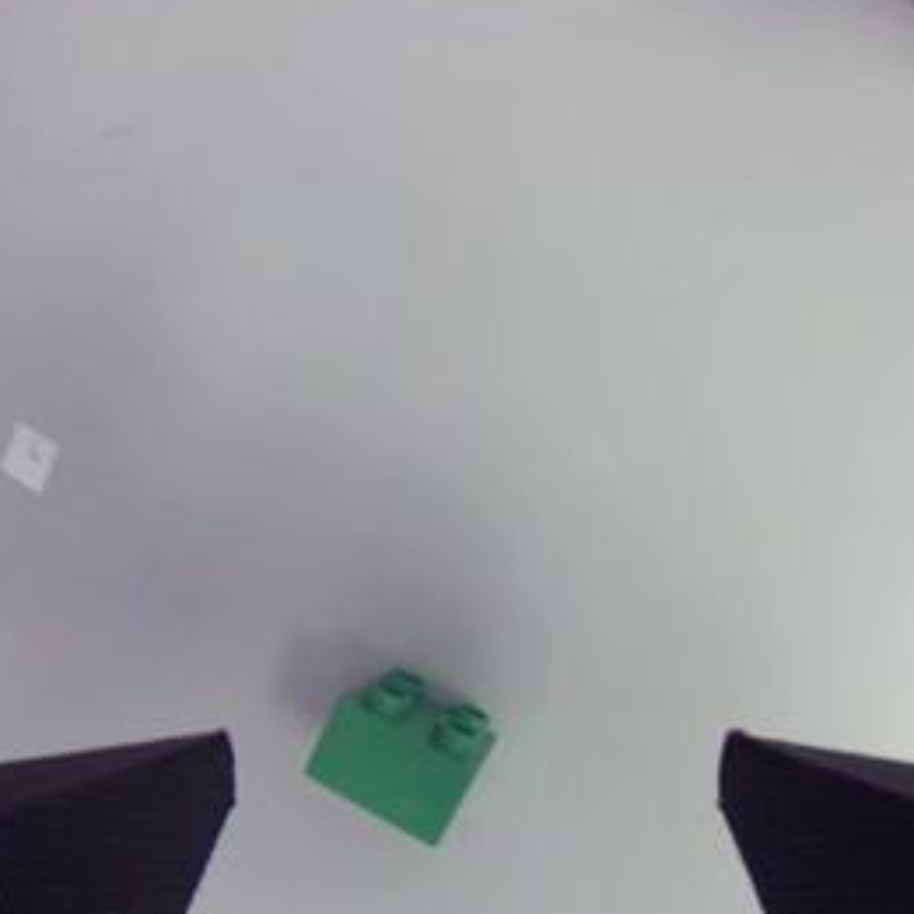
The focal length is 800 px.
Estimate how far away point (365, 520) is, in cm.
18.7
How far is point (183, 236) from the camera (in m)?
0.195
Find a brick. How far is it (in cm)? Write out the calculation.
Location: (404, 754)
Edges: (330, 710), (471, 787)
Size in pixels = sqrt((471 - 330)**2 + (787 - 710)**2) = 161 px
Actual size ~ 3.2 cm
Depth = focal length * actual size / size in pixels = 800 * 3.2 / 161 = 15.9 cm
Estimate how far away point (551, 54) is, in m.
0.180
